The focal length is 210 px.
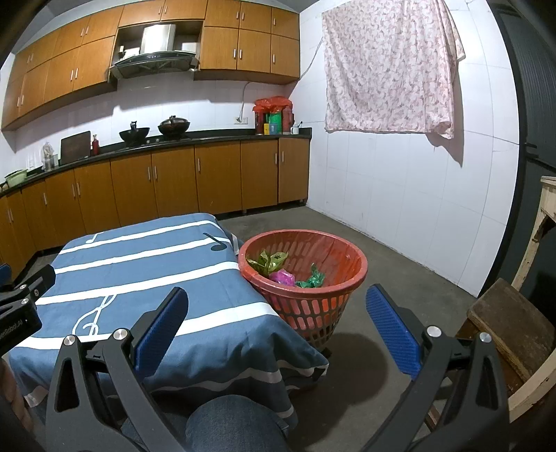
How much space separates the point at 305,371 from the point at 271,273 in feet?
0.73

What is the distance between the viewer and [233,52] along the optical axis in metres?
1.56

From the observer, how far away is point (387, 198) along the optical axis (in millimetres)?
1424

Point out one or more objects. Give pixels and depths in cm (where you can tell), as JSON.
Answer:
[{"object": "wooden stool", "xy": [510, 327]}, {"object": "orange plastic basket", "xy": [313, 306], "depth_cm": 36.6}, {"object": "floral cloth", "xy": [389, 69], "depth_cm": 106.5}]

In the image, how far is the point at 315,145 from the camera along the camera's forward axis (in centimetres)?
203.4

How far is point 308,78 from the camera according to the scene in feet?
6.12

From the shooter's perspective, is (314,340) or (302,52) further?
(302,52)

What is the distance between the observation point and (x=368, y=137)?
1.44 m

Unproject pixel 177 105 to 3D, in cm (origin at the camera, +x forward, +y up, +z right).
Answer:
(181.7, 126.8, -105.4)

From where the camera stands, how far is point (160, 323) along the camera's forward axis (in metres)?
0.07

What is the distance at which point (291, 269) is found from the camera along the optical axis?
0.60 metres

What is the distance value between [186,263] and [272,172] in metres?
1.72

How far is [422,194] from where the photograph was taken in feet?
3.79

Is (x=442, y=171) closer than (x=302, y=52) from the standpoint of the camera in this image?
Yes

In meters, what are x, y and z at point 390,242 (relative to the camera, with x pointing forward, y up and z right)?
(1.469, -0.120, 0.852)

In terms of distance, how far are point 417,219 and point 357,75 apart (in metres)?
1.20

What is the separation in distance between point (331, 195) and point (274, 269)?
64.59 inches

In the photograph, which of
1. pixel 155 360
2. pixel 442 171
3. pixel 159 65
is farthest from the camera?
pixel 159 65
